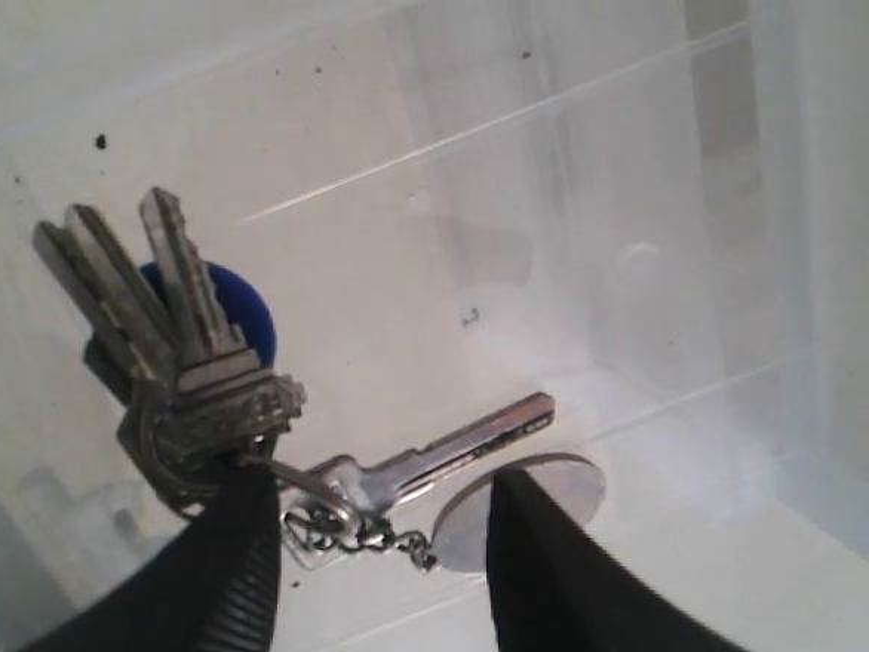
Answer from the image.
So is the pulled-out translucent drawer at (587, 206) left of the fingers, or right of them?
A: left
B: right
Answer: B
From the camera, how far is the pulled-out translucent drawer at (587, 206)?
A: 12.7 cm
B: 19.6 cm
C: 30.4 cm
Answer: C
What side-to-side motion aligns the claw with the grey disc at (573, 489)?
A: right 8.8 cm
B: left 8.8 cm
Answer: A
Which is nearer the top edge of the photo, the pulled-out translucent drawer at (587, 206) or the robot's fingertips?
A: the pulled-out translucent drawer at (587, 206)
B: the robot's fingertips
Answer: A
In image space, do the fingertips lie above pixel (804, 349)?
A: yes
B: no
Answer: B
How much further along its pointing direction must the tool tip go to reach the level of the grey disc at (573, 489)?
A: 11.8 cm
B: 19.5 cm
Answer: B
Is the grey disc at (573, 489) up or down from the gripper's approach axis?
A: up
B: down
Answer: B
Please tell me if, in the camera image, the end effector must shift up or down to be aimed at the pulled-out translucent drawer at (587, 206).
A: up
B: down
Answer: A
